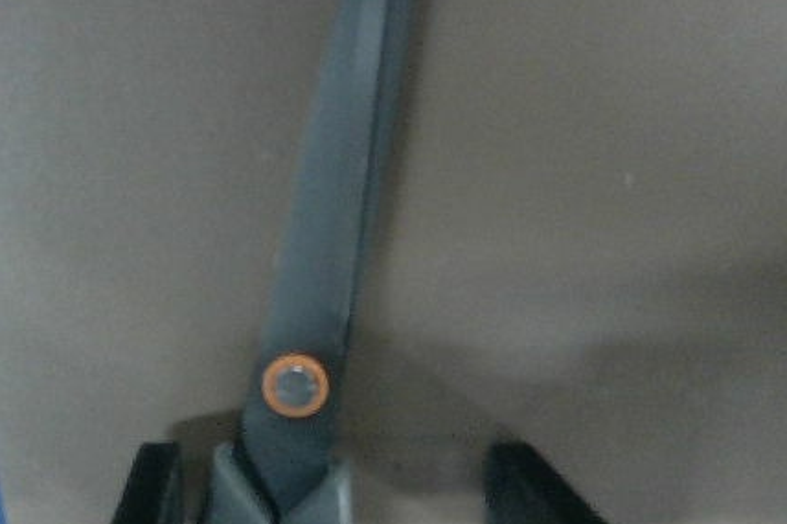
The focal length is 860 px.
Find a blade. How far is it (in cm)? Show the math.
Location: (344, 144)
Endpoints: (300, 164), (377, 181)
Span in the image = √((377 − 300)² + (181 − 164)²) = 79 px
True span ≈ 1.2 cm
Depth = focal length × true span ÷ span in the image = 860 × 1.2 ÷ 79 = 13.1 cm
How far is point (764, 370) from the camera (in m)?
0.137
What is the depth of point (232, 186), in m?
0.138
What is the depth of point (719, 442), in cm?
14.1
